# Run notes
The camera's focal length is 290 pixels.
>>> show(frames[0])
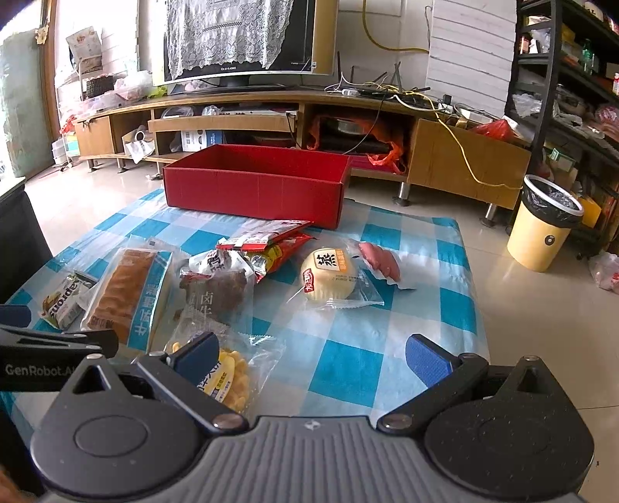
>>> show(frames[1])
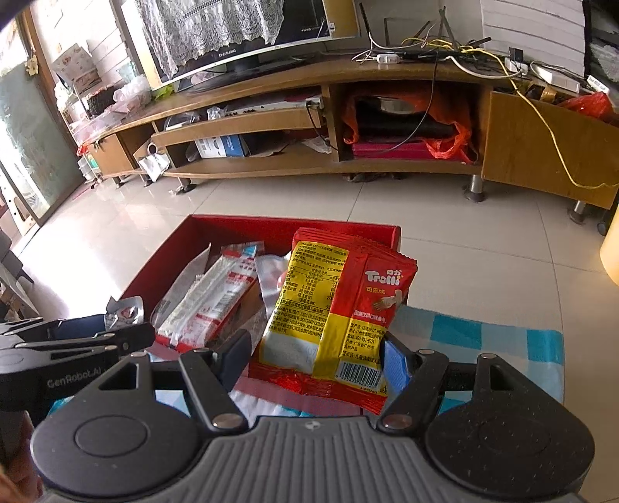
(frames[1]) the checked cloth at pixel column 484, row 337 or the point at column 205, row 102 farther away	The point at column 205, row 102.
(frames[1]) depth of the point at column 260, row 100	716 millimetres.
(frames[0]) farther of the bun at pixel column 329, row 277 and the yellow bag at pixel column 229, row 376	The bun.
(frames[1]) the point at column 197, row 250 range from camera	384 millimetres.
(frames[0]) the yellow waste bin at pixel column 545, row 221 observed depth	684 millimetres.
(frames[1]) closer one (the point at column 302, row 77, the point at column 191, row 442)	The point at column 191, row 442.
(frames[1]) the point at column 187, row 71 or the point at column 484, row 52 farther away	The point at column 187, row 71.
